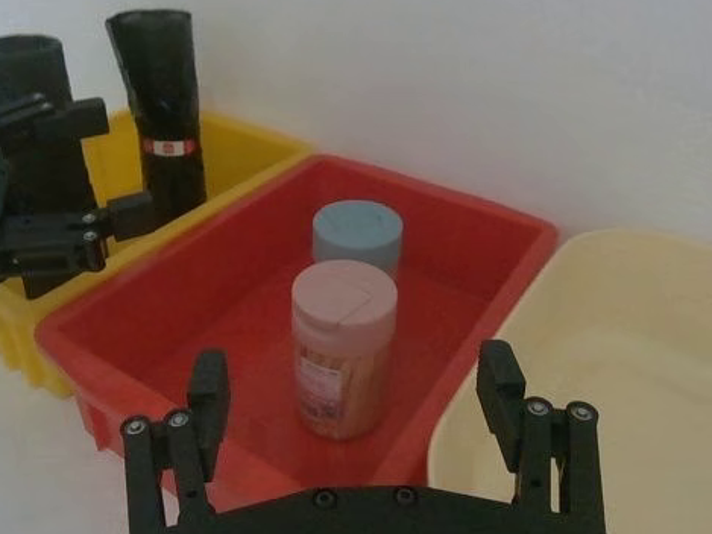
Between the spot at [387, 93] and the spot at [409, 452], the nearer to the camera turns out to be the spot at [409, 452].
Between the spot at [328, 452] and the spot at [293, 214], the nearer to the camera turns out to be the spot at [328, 452].
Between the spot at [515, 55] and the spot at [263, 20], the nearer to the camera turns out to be the spot at [515, 55].
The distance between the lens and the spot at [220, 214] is 351 millimetres.
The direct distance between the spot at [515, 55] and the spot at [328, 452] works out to 246 millimetres.
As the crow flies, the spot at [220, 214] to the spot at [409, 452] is 189 millimetres.
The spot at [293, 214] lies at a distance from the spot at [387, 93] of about 105 millimetres.
